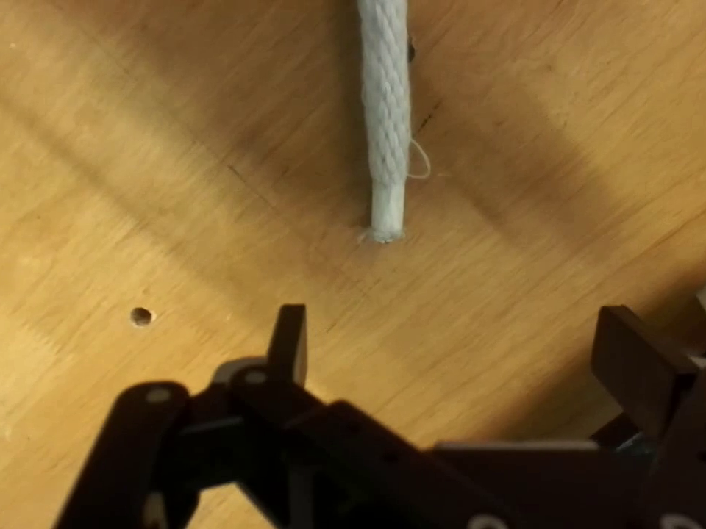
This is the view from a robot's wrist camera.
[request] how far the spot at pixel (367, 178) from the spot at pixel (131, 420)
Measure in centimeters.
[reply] 14.7 centimeters
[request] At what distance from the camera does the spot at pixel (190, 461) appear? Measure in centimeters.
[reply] 11.0 centimeters
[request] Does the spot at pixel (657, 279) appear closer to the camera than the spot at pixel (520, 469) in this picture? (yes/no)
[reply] no
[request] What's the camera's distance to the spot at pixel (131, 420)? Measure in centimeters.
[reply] 9.9 centimeters
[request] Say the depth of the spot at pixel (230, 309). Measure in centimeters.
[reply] 24.3 centimeters
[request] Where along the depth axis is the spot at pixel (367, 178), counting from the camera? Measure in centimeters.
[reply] 22.3 centimeters
